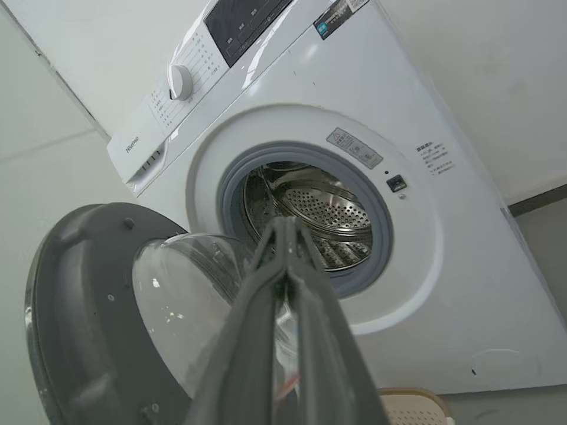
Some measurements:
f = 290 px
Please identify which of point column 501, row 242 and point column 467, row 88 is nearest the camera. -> Point column 501, row 242.
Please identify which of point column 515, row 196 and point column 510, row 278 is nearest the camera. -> Point column 510, row 278.
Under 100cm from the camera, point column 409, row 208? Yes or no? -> Yes.
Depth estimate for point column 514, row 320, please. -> 45.5cm.
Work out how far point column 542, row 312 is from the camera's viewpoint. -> 43.1cm.
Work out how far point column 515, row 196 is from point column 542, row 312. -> 61.8cm.
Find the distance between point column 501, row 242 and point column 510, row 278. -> 6.7cm.
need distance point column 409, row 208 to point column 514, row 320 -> 25.0cm.
